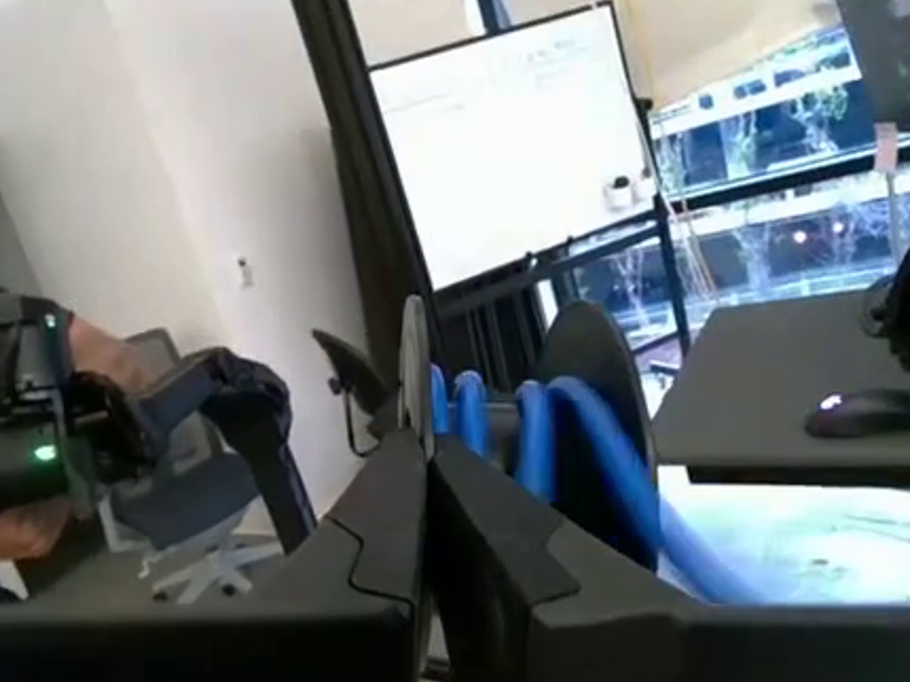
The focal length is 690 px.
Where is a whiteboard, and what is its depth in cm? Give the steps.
Position in the image: (508, 115)
Opposite edges: (489, 38), (549, 245)
Apparent size = √((549 - 489)² + (245 - 38)²) = 216 px
True size ≈ 90.5 cm
Depth = focal length × true size / apparent size = 690 × 90.5 / 216 = 289.1 cm
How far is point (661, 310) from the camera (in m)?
3.255
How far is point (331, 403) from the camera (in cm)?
326.8
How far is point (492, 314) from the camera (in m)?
3.011
